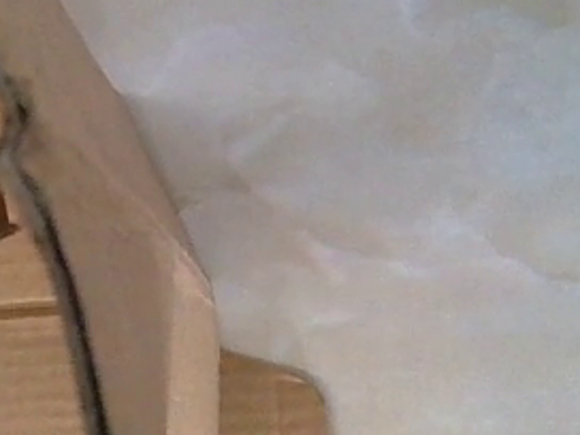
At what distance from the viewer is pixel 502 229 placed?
0.174m

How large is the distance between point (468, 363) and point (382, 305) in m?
0.020

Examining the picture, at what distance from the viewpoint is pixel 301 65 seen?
184mm

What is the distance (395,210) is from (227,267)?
0.037m

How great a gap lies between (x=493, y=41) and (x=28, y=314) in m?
0.113

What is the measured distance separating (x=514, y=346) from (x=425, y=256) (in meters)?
0.024

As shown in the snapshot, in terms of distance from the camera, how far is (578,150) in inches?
6.79

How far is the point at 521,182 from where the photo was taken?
0.571 ft

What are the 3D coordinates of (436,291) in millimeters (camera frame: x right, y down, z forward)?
(29, 15, 175)

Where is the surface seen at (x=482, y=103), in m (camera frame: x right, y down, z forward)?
(0.037, -0.022, 0.176)

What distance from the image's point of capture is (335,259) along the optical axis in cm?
18.0

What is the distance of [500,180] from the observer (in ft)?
0.574

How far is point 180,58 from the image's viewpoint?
19.0 centimetres

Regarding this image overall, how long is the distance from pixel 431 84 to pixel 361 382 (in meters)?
0.062

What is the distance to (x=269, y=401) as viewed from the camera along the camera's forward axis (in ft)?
0.589

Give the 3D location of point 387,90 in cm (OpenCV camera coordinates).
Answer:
(1.9, -2.6, 18.0)

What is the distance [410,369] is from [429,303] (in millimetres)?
14

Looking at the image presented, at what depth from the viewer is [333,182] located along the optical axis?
7.12 inches
